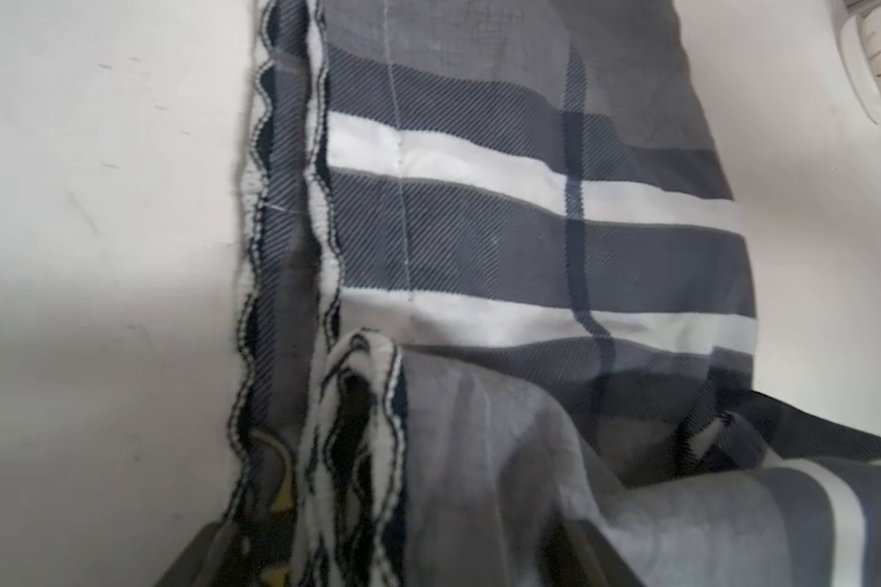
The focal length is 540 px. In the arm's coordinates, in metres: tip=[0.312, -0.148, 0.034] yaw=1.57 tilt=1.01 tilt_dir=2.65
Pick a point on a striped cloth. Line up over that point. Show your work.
Striped cloth: at (497, 337)
Where the gripper would land: (401, 541)
Gap right in the picture ≈ 0.038 m
Gap up in the picture ≈ 0.040 m
Picture right, in the arm's axes = (cos(yaw), sin(yaw)) = (cos(1.57), sin(1.57)) = (0.001, 1.000)
Picture up, in the arm's axes = (-sin(yaw), cos(yaw)) = (-1.000, 0.001)
Move = gap right × picture right + gap up × picture up = 0.038 × (0.001, 1.000) + 0.040 × (-1.000, 0.001) = (-0.040, 0.038) m
Goal = tip + move = (0.312, -0.148) + (-0.040, 0.038) = (0.272, -0.110) m
Length of the move = √((-0.040)² + 0.038²) = 0.055 m
Lined up to begin with (within 0.02 m)? 0.055 ≥ 0.02, so no
